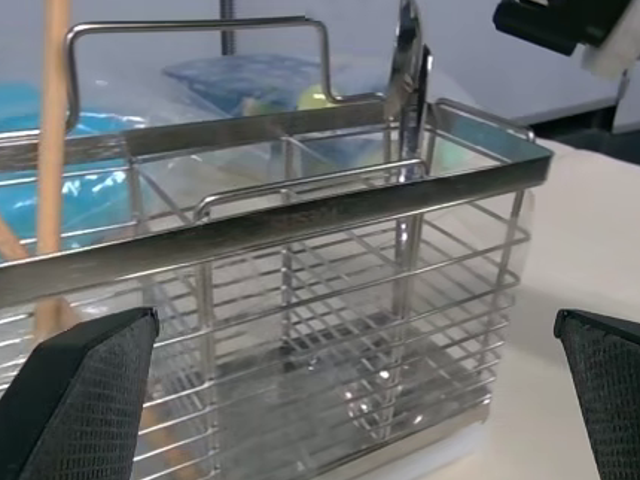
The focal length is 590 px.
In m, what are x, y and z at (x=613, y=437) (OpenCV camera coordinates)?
(0.043, 0.029, 0.084)

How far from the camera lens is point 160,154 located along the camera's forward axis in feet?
0.726

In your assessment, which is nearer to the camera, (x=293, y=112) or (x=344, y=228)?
(x=344, y=228)

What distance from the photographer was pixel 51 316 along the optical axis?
154 millimetres

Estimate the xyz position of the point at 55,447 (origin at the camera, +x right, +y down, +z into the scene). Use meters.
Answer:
(-0.029, 0.023, 0.062)

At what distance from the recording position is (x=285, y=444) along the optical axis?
0.744ft

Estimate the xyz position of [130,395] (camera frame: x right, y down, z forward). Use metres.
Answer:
(-0.029, 0.024, 0.086)

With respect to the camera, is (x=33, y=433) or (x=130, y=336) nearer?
(x=33, y=433)

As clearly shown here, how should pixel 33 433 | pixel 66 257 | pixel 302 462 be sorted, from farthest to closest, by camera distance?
pixel 302 462 → pixel 66 257 → pixel 33 433

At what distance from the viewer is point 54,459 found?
0.201 ft

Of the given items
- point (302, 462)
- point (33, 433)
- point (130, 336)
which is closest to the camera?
point (33, 433)

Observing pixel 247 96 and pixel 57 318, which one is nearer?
pixel 57 318

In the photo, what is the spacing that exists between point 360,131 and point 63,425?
210 mm

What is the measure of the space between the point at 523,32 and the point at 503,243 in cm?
7.5

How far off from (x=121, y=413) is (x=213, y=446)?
132 millimetres

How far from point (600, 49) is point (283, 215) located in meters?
0.114

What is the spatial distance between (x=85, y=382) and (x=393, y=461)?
216 mm

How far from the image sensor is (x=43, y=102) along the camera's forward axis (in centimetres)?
19.0

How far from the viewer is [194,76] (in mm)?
602

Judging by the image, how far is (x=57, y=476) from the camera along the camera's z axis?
62 millimetres

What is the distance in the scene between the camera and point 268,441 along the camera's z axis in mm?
222

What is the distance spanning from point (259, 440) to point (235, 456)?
0.42 inches

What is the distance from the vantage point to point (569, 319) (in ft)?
0.318
